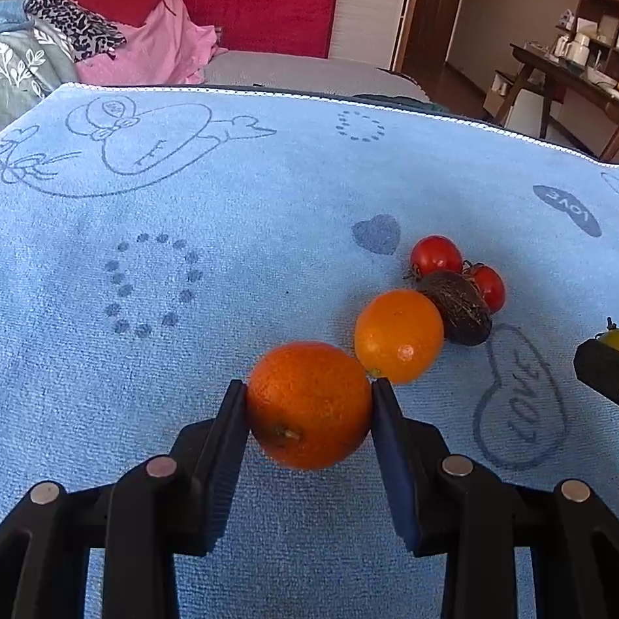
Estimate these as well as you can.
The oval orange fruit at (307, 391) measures 35 millimetres across.
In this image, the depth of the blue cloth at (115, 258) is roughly 190 millimetres.
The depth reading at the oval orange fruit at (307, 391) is 105 millimetres.
